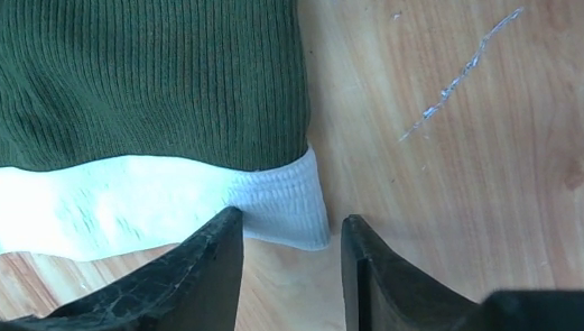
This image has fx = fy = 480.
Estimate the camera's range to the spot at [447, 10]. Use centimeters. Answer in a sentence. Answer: The estimated depth of the spot at [447, 10] from the camera is 11.5 cm.
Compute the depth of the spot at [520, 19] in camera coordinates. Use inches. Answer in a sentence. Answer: Seen from the camera, the spot at [520, 19] lies at a depth of 4.4 in.
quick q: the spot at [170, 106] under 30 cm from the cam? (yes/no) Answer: Yes.
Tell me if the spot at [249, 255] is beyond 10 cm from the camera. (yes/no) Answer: Yes.
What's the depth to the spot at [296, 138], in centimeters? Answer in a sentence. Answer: From where the picture was taken, the spot at [296, 138] is about 13.0 cm away.
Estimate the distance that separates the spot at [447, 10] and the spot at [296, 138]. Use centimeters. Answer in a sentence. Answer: The distance from the spot at [447, 10] to the spot at [296, 138] is 5.0 cm.
